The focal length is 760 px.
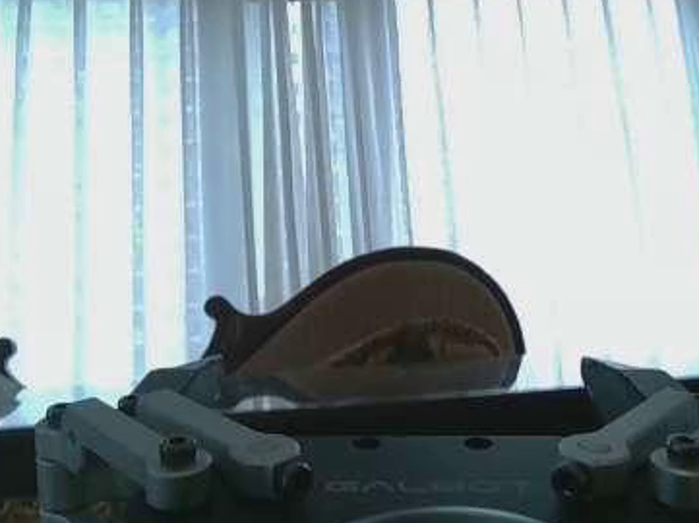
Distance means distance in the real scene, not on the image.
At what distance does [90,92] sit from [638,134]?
76.69 inches

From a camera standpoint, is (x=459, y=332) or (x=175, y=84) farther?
(x=175, y=84)

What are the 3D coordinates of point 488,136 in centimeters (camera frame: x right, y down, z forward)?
(50.0, -44.8, 266.6)

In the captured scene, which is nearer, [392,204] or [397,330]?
[397,330]

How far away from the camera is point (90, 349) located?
246.8cm

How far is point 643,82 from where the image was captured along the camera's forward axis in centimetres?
273.1

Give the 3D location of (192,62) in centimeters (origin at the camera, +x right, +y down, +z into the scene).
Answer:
(-54.5, -69.5, 260.6)

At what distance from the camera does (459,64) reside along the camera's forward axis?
2.693 meters

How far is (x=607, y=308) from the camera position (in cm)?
261.7

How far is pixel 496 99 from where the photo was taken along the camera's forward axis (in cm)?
268.4

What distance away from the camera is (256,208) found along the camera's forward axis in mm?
2571

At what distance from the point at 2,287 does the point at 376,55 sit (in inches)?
58.34

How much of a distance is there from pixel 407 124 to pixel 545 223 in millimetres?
595

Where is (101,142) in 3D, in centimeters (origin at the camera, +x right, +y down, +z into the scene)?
(-83.4, -40.5, 254.8)

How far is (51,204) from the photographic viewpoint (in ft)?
8.238

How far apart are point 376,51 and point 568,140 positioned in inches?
29.99

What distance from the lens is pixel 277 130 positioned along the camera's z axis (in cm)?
260.5

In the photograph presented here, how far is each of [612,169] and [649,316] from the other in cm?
53.3

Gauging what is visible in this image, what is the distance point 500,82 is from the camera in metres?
2.694

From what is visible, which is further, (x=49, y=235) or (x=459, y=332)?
(x=49, y=235)

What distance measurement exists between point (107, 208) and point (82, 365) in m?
0.512
